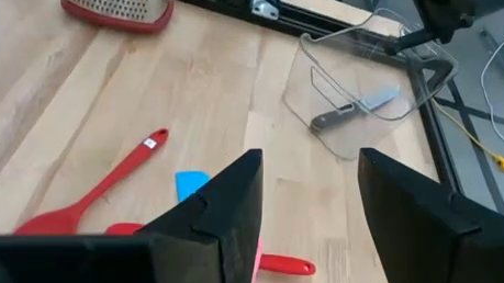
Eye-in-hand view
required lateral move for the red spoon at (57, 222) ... left
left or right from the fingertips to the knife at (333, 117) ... right
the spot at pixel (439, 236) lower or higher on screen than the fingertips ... lower
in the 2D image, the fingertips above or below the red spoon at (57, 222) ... above
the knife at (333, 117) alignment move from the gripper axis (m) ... 0.074 to the right, then 0.149 down
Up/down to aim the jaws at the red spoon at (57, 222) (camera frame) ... down
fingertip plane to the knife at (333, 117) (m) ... 0.389
